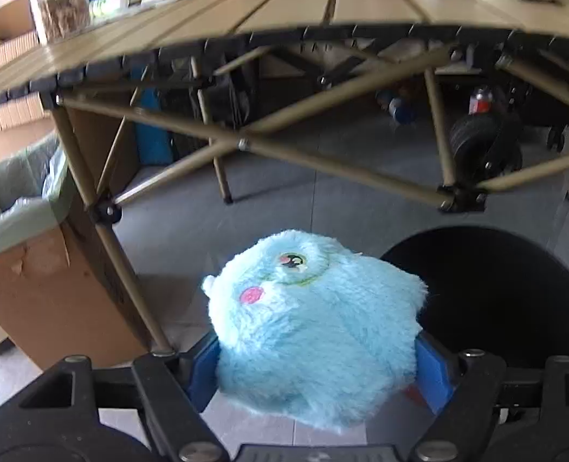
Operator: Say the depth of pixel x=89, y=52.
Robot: approximately 11.2 inches
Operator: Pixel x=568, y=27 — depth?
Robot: approximately 7.9 inches
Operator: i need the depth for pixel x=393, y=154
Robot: approximately 40.1 inches
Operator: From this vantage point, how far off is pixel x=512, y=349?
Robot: approximately 16.7 inches
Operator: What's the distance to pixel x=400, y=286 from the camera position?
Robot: approximately 5.6 inches
